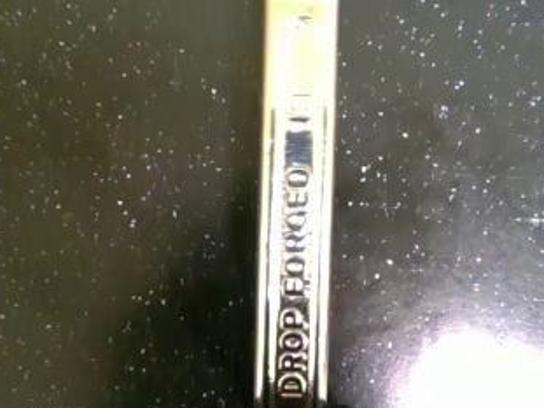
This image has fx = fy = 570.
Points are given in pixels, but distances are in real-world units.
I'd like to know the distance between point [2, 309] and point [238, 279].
Approx. 4.3cm
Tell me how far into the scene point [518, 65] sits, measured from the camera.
Approx. 10.7cm
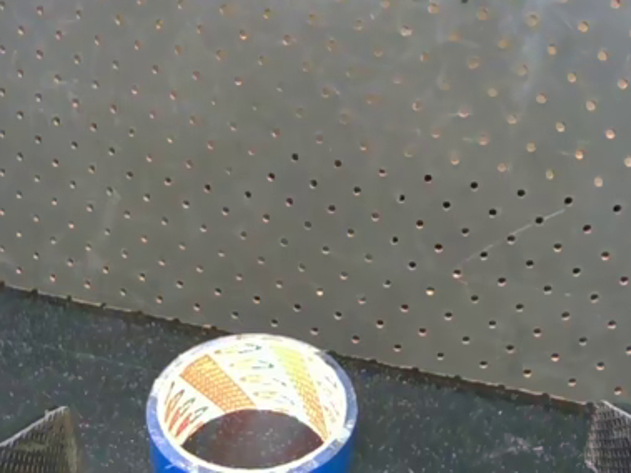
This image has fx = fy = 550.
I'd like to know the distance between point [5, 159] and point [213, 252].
Approx. 15.1cm
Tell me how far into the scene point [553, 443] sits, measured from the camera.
Approx. 29.2cm
